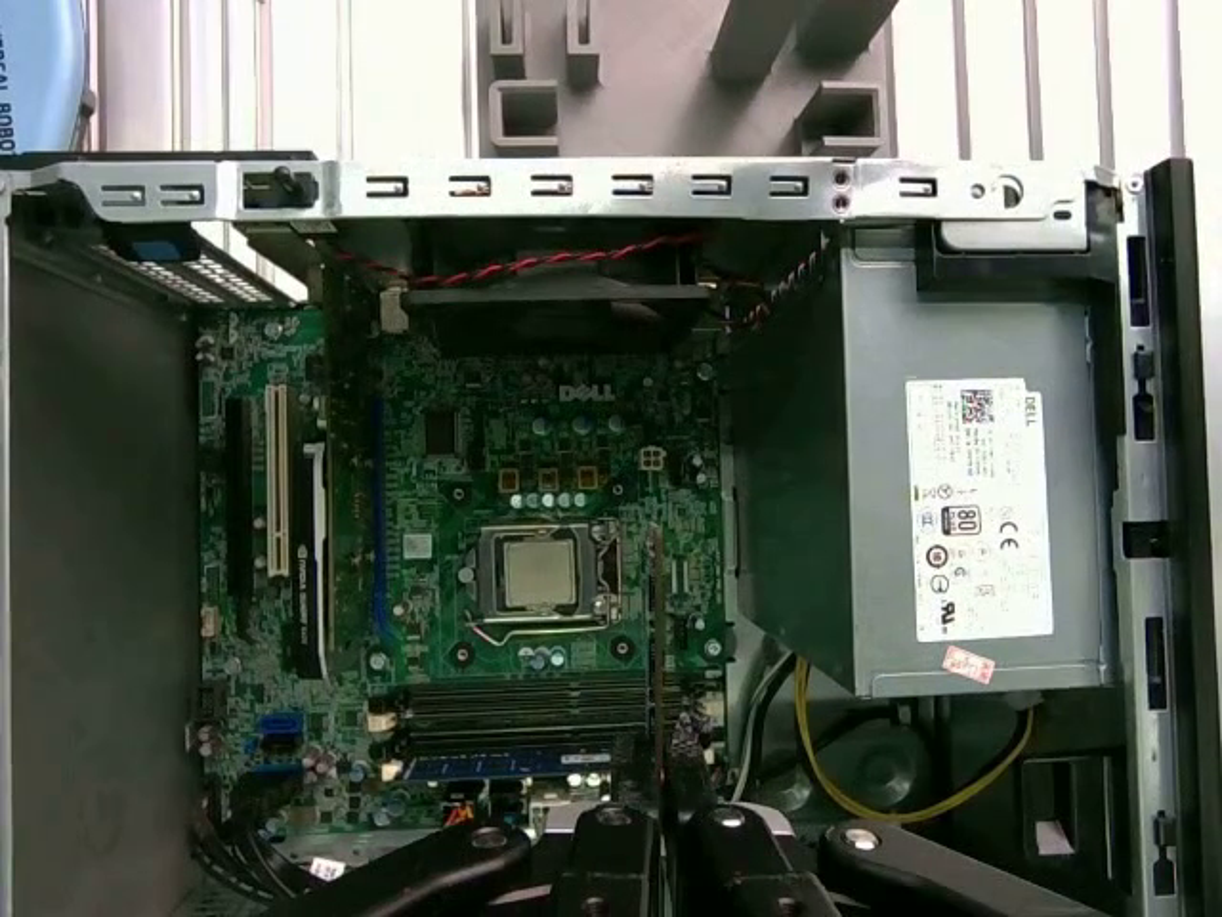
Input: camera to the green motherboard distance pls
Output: It's roughly 35.4 centimetres from the lens.
